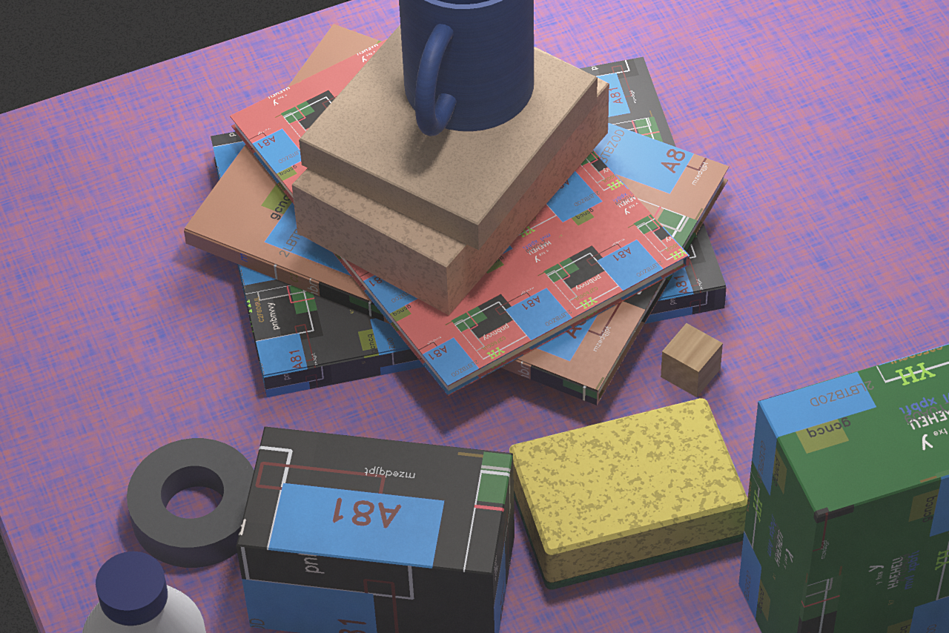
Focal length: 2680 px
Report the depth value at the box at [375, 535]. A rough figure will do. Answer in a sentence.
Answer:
In camera coordinates, the box at [375, 535] has a depth of 4 feet.
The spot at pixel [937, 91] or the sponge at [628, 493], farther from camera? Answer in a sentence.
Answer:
Of the pair the spot at pixel [937, 91] and the sponge at [628, 493], the one farther out is the spot at pixel [937, 91].
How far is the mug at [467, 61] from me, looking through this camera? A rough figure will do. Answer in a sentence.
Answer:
Seen from the camera, the mug at [467, 61] lies at a depth of 4 feet.
